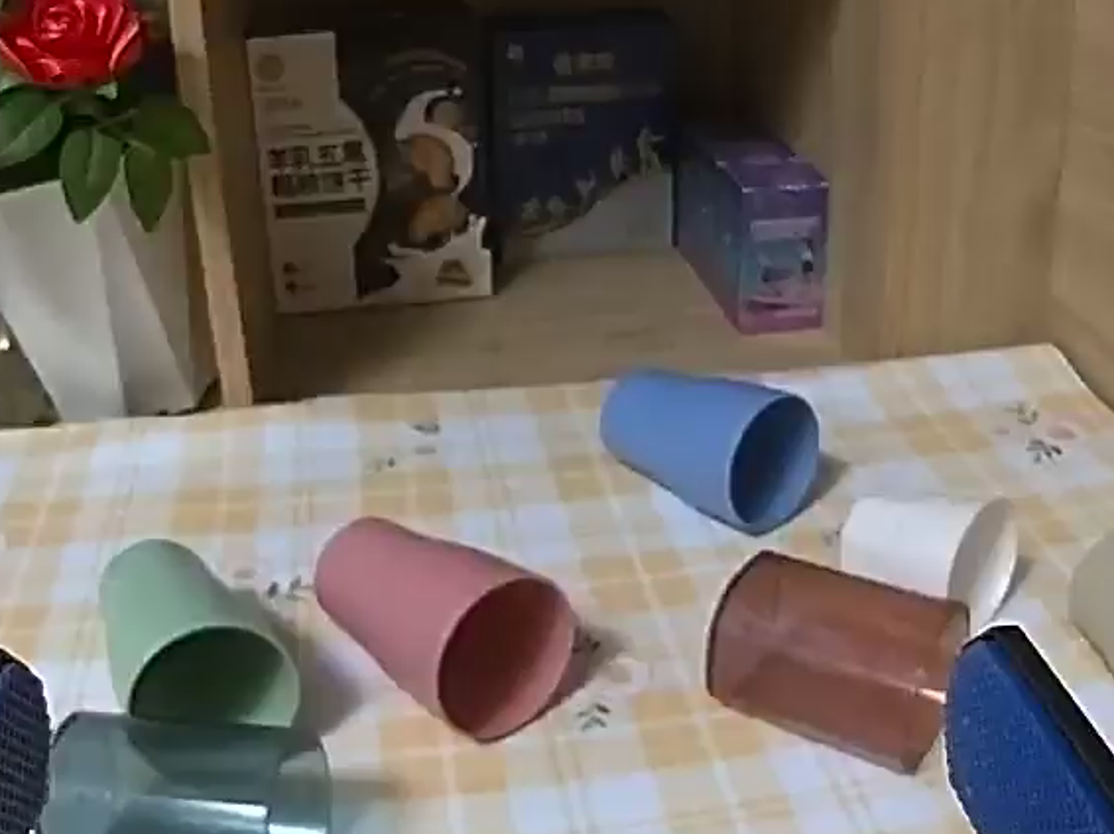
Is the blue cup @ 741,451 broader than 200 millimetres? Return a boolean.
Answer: false
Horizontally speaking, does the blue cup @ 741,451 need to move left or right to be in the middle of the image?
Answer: left
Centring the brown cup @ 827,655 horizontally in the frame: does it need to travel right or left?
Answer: left
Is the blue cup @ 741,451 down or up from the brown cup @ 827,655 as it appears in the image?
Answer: up
